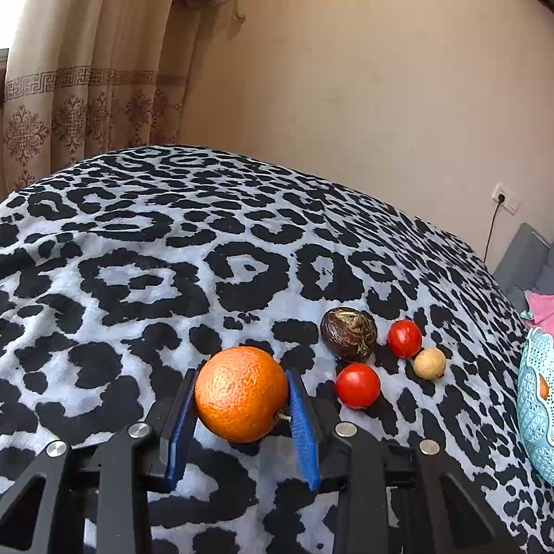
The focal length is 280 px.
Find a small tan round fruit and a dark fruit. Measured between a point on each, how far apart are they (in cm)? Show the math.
Small tan round fruit: pixel (430, 362), depth ≈ 17.5 cm
Dark fruit: pixel (349, 331), depth ≈ 17.8 cm
Difference in the image plane ≈ 7.5 cm
Depth difference = 17.8 − 17.5 = 0.3 cm
Distance = √(difference in the image plane² + depth difference²) = √(7.5² + 0.3²) = 7.5 cm
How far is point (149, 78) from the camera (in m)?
0.67
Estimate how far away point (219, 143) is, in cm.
108.5
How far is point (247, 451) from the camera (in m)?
0.13
